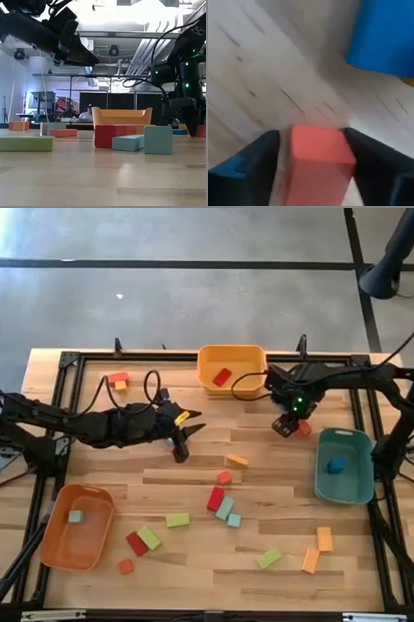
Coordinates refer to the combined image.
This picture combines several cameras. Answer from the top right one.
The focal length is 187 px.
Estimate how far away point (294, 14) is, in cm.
8.6
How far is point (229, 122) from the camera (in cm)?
10.5
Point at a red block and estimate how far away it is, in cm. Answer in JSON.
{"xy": [318, 154], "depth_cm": 8.5}
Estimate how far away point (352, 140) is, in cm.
9.2
